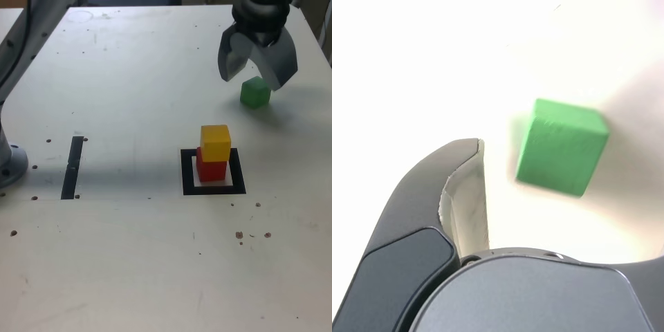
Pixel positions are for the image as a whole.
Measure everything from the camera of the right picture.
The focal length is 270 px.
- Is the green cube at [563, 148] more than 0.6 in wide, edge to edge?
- yes
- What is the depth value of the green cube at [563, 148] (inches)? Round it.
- about 6 in
